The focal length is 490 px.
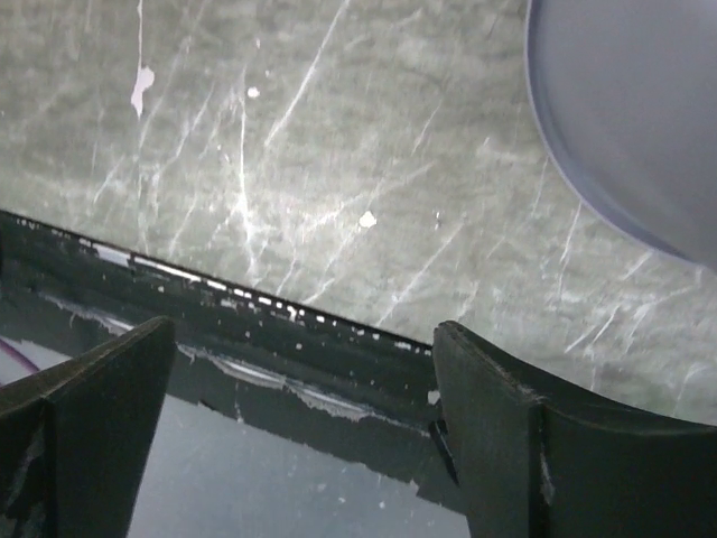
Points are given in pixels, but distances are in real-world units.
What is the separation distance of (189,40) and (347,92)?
0.108 metres

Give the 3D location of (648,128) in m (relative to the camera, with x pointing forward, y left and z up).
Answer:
(0.257, -0.147, 0.072)

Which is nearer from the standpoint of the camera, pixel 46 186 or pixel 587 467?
pixel 587 467

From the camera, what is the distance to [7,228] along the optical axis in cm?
39.0

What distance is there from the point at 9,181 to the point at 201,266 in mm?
182

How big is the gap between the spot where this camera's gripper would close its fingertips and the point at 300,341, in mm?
211

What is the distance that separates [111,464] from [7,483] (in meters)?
0.037

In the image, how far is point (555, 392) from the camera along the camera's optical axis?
3.52 inches

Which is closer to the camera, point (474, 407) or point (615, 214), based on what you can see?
point (474, 407)

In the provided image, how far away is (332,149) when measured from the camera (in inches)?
11.83

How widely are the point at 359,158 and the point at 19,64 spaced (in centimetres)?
26.3

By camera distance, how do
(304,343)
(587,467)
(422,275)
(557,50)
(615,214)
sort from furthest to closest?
(304,343), (422,275), (615,214), (557,50), (587,467)

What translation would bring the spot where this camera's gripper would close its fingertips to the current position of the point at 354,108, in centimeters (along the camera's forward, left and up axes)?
(14.0, -1.4, 11.3)

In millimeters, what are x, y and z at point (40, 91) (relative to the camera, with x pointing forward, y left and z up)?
(337, 233, 130)

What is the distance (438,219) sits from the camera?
0.983 feet

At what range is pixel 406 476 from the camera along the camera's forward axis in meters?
0.369

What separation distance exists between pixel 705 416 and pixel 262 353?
287 mm

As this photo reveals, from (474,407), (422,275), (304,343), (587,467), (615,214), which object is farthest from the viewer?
(304,343)

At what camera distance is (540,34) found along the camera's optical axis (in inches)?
9.98

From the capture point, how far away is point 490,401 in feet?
0.333

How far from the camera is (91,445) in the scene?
0.093m

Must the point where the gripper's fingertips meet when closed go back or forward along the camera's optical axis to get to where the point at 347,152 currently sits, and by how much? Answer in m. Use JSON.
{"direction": "forward", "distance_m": 0.150}

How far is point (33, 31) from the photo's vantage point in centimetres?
32.2

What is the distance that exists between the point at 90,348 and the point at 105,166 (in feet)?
0.538

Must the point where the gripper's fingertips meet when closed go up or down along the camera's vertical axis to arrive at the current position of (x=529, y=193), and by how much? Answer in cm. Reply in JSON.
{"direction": "up", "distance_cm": 6.1}

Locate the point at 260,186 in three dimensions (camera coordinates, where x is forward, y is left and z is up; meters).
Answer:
(0.321, 0.066, 0.055)

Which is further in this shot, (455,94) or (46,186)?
(46,186)
